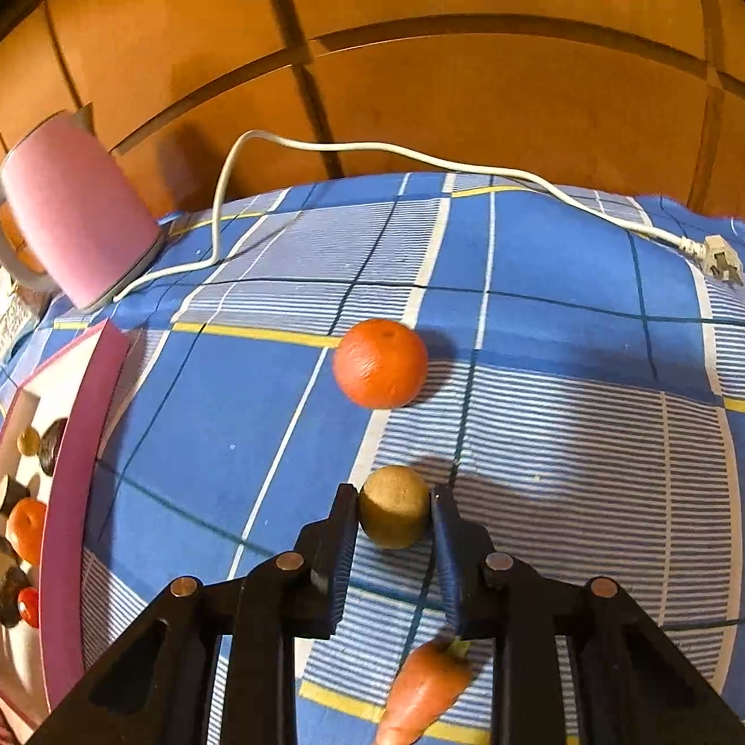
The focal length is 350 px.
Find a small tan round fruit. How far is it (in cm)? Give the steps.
Position in the image: (394, 505)
Edges: (394, 465), (394, 549)
Size in pixels = 549 - 465 = 84 px
Actual size ≈ 2.9 cm
Depth = focal length × actual size / size in pixels = 350 × 2.9 / 84 = 12.1 cm
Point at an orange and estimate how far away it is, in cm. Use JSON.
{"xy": [380, 362], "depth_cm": 13.4}
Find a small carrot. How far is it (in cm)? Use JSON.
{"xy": [423, 691], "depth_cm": 7.7}
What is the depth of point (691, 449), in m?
0.115
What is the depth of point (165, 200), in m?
0.372
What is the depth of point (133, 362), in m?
0.209
